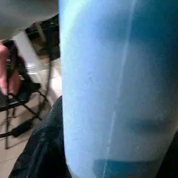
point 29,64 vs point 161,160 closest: point 161,160
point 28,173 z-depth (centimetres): 5
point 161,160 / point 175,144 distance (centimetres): 1
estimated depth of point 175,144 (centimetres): 7
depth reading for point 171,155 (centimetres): 7
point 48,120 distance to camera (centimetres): 7
